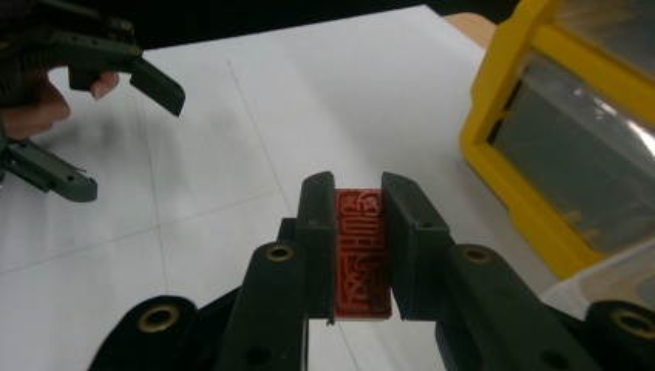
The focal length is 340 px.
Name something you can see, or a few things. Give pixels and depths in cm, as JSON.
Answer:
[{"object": "small red stamp block", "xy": [359, 251], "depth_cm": 9.2}]

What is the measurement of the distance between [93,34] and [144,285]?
171mm

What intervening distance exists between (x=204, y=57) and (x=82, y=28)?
0.536 feet

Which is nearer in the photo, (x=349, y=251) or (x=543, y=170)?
(x=349, y=251)

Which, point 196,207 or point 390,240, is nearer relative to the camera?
point 390,240

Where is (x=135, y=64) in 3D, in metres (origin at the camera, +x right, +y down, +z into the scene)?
(-0.130, -0.082, 0.227)

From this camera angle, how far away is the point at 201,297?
0.688 feet

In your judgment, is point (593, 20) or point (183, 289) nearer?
point (593, 20)

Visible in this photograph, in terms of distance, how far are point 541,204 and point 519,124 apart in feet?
0.190

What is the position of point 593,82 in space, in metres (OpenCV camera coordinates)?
(0.139, -0.053, 0.173)

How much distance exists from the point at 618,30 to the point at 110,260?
320 mm

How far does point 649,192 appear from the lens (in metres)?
0.172

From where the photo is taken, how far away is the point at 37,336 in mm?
193

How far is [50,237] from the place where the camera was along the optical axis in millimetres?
233

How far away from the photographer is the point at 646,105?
0.509 feet

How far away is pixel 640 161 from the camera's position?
6.29 inches

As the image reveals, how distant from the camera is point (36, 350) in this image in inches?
7.43

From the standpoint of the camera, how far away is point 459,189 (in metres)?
0.270
